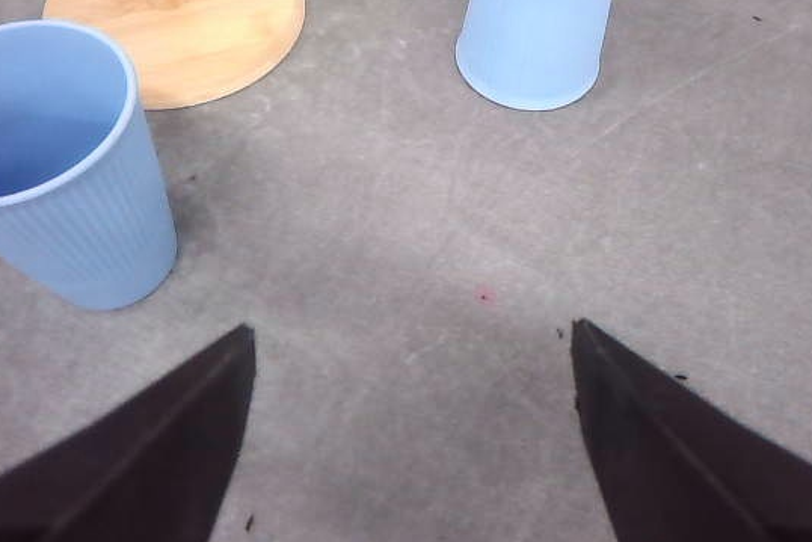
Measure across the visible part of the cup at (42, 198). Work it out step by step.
Actual size ≈ 11.0 cm
Endpoints: (3, 25), (65, 298)
Size in pixels = √((65 − 3)² + (298 − 25)²) = 280 px
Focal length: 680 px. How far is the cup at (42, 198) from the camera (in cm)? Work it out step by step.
Distance = focal length × actual size / size in pixels = 680 × 11.0 / 280 = 26.7 cm
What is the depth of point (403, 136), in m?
0.36
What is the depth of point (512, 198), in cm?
34.3
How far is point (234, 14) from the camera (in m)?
0.40
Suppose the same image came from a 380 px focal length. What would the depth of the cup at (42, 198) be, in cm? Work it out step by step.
Distance = focal length × actual size / size in pixels = 380 × 11.0 / 280 = 14.9 cm
